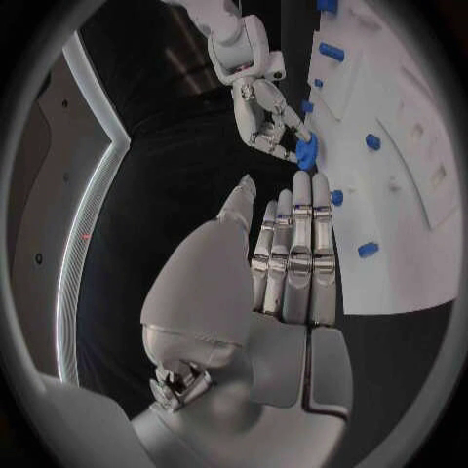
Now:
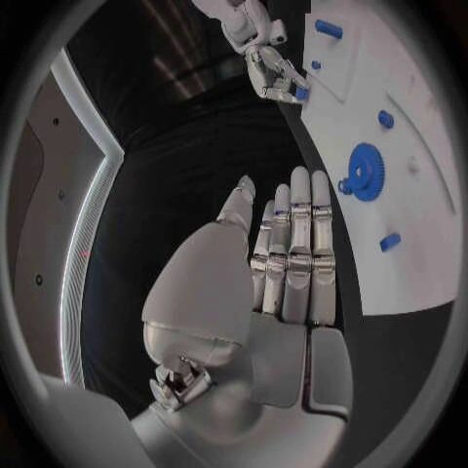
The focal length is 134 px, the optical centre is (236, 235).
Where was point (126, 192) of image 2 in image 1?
[130, 180]
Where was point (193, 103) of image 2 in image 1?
[201, 99]
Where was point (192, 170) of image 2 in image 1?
[197, 165]
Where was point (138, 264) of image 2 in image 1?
[139, 251]
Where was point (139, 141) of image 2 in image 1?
[146, 131]
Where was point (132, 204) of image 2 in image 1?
[135, 192]
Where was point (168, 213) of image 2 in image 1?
[170, 204]
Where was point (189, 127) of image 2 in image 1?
[196, 122]
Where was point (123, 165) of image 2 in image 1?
[128, 153]
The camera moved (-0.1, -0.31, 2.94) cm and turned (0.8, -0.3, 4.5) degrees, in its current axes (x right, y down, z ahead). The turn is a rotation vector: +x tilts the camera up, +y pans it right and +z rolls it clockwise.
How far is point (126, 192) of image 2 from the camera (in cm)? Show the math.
Match in image 1: (130, 180)
Lens distortion: too large to triangulate
Depth by eye ≈ 101.7 cm
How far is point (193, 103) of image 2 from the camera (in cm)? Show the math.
Match in image 1: (201, 99)
Lens distortion: too large to triangulate
Depth by eye ≈ 109.5 cm
